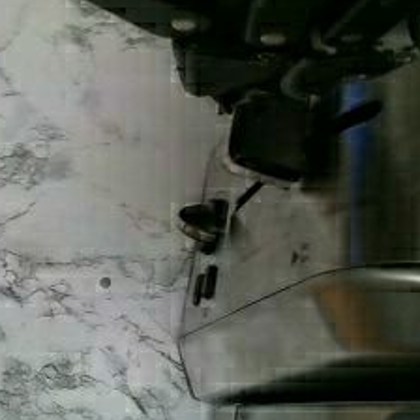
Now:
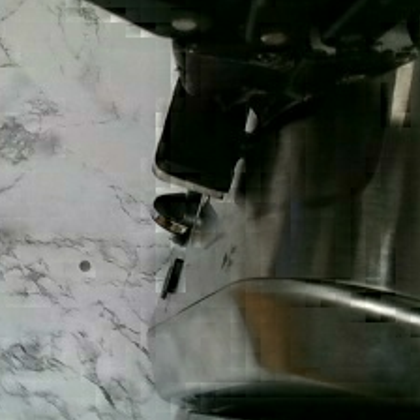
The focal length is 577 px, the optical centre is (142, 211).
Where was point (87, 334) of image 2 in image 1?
[114, 348]
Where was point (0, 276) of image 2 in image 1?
[25, 300]
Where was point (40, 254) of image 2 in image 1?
[61, 275]
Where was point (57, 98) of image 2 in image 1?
[61, 123]
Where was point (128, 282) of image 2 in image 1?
[147, 294]
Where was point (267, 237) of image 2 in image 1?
[341, 232]
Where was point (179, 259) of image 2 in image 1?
[212, 266]
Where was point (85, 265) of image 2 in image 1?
[105, 282]
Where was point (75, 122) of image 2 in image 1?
[81, 146]
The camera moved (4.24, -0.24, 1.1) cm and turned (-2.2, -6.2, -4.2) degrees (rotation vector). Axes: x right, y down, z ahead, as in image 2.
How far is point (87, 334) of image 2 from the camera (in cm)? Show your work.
Match in image 1: (114, 348)
Lens distortion: small
With the camera's turn undone = (114, 348) rotated by (2.2, 6.2, 4.2) degrees = (167, 325)
Shift in x = 167 - 87 = 80 px
Pixels from centre = 167 - 142 = 25 px
Depth = (focal length * move right - pixels from centre * move ahead) / shift = (577 * 4.24 - 25 * 1.1) / 80 = (2446.48 - 27.5) / 80 = 2418.98 / 80 = 30.2 cm
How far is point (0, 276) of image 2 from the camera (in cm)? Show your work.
Match in image 1: (25, 300)
Lens distortion: small
With the camera's turn undone = (25, 300) rotated by (2.2, 6.2, 4.2) degrees = (84, 270)
Shift in x = 84 - 0 = 84 px
Pixels from centre = 84 - 142 = -58 px
Depth = (focal length * move right - pixels from centre * move ahead) / shift = (577 * 4.24 - (-58) * 1.1) / 84 = (2446.48 - (-63.8)) / 84 = 2510.28 / 84 = 29.9 cm
